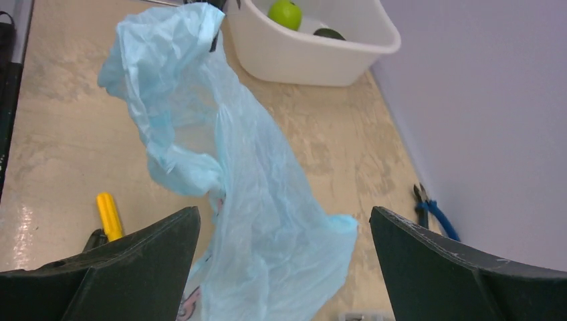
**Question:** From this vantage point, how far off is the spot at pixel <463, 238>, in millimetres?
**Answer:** 590 millimetres

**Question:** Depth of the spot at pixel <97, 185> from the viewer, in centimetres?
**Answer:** 38.9 centimetres

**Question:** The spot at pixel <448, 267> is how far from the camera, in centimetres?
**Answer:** 7.7 centimetres

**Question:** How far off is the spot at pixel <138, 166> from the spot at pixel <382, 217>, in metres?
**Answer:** 0.393 metres

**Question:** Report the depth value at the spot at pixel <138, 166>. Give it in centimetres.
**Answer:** 42.2 centimetres

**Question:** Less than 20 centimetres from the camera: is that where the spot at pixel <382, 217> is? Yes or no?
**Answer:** Yes

